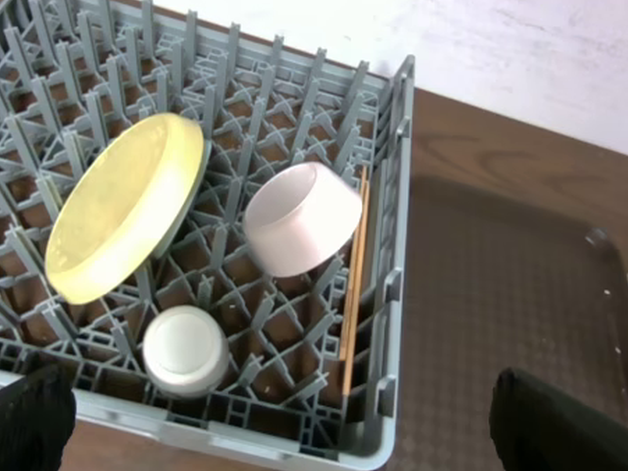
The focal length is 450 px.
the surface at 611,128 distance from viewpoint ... 69.2 cm.
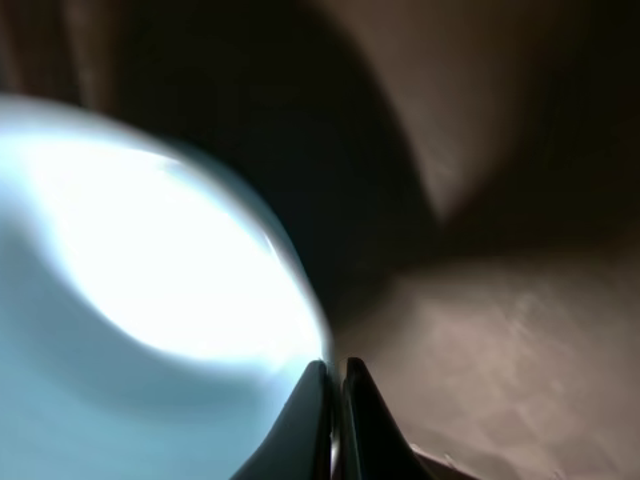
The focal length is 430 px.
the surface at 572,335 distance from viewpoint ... 9.5 cm.
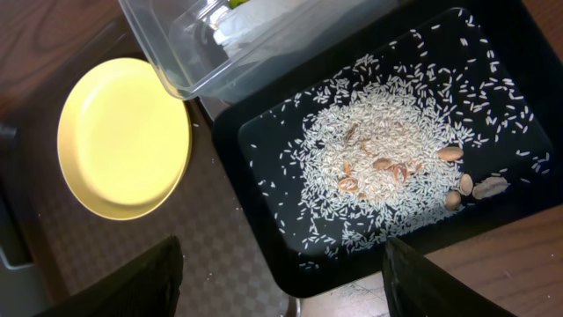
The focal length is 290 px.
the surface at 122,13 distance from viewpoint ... 33.7 cm.
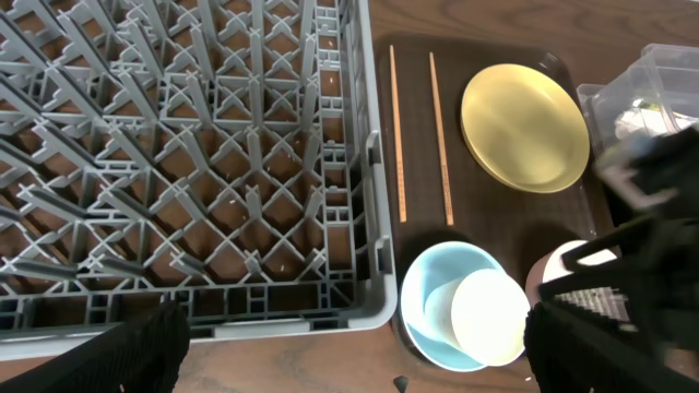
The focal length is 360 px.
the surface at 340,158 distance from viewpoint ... 39.9 cm.
